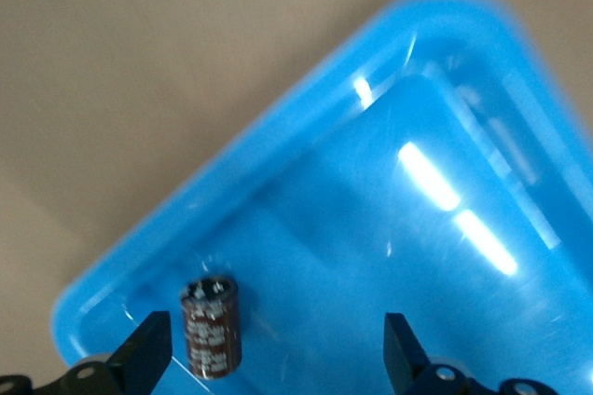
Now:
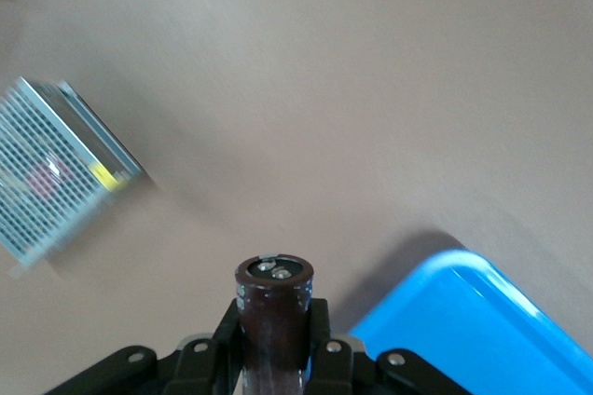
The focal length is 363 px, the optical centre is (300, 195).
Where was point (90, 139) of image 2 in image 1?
out of view
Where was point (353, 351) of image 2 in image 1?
on the gripper
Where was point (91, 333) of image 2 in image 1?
out of view
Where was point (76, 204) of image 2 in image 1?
out of view
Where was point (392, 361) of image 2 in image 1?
on the gripper
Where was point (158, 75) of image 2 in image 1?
out of view
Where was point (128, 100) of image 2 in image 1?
out of view
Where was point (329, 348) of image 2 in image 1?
on the gripper
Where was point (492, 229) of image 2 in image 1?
[521, 10]
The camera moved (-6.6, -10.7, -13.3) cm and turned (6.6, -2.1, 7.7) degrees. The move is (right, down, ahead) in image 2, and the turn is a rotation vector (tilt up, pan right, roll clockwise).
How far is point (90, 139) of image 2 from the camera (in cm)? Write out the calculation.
In image 1: out of view, so can't triangulate
Estimated depth ≈ 28.1 cm
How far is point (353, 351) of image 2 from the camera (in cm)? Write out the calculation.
In image 1: it moves with the camera, so can't triangulate
Estimated depth ≈ 11.9 cm
